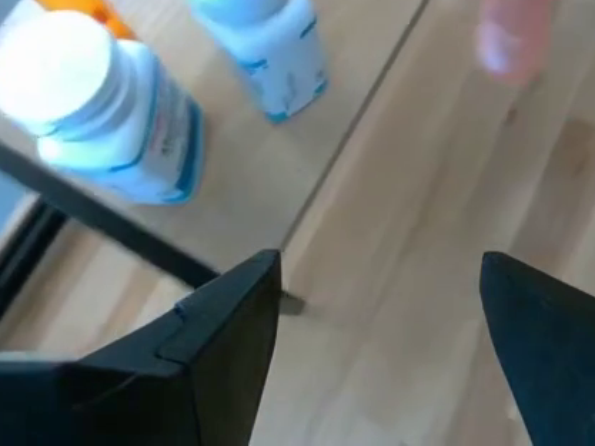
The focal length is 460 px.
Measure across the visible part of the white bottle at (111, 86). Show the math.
Actual size ≈ 5.2 cm
Edge pixels: (68, 171), (135, 41)
Apparent size = √((135 - 68)² + (171 - 41)²) = 146 px
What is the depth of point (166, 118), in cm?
17.7
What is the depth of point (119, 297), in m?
0.36
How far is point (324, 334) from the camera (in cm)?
33.9
